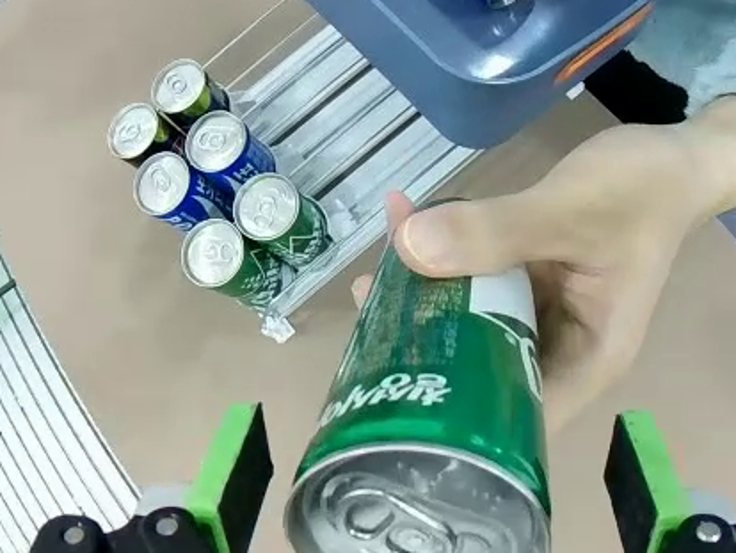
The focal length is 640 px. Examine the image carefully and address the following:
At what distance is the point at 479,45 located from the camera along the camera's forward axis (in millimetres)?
394

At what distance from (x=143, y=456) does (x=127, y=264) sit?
0.198 m

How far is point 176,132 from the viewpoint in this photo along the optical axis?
1.819 ft

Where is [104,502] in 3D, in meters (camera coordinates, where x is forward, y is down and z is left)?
(0.747, 0.292, 0.345)

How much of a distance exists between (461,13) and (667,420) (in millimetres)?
383

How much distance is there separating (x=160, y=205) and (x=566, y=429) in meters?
0.388

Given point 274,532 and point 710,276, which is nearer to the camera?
point 710,276

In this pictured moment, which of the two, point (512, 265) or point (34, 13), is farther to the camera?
point (34, 13)

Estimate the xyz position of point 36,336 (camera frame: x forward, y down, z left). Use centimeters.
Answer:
(80.7, 8.7, 46.2)

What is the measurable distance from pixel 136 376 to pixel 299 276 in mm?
205

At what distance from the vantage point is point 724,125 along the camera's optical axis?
23.4cm

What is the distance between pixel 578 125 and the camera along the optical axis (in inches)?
22.44

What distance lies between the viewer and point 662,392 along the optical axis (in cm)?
51.6

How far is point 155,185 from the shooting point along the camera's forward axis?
49.1 centimetres

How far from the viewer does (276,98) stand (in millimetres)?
636

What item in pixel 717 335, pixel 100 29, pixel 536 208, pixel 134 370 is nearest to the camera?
pixel 536 208

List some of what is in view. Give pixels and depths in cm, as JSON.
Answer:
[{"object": "green can", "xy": [431, 390], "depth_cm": 14.8}]

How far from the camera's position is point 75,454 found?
765 mm
